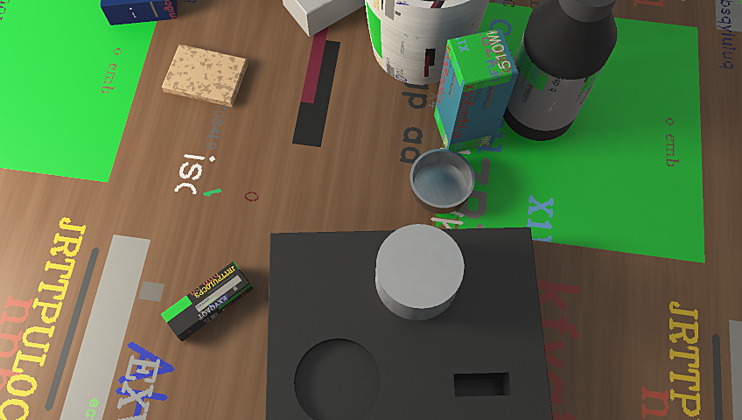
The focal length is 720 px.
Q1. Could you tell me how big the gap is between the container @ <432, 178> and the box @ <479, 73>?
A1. 4 mm

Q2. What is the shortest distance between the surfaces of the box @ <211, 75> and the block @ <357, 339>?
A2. 107 mm

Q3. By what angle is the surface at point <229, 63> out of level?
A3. 0°

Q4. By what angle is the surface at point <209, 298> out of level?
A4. 0°

